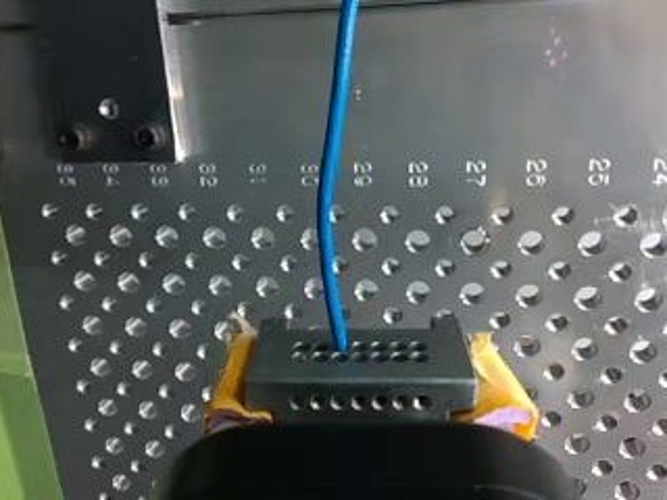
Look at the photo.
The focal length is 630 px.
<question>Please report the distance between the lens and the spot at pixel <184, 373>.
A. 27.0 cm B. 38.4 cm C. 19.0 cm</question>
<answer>A</answer>
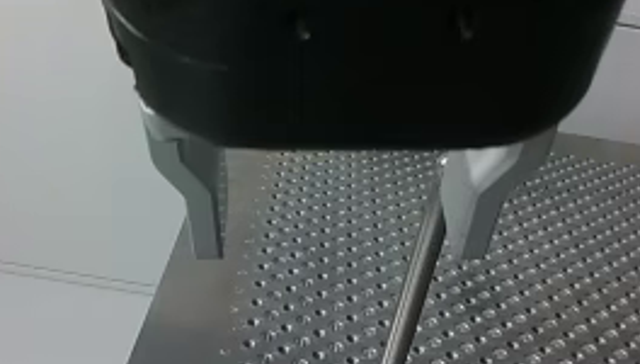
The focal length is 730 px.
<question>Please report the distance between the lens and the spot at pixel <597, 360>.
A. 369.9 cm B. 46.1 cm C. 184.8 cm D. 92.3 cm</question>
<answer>B</answer>
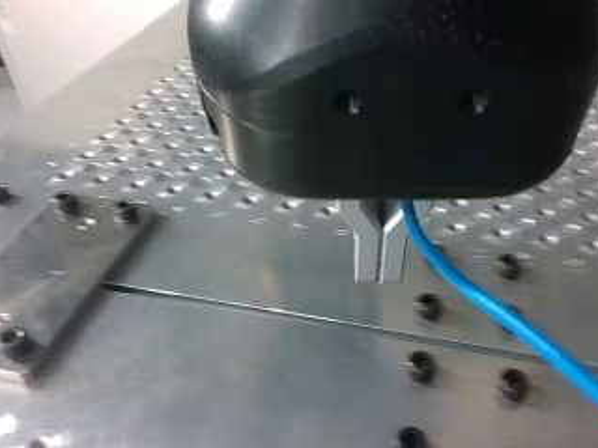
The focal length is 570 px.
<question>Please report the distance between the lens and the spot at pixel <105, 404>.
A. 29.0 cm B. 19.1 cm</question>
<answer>B</answer>
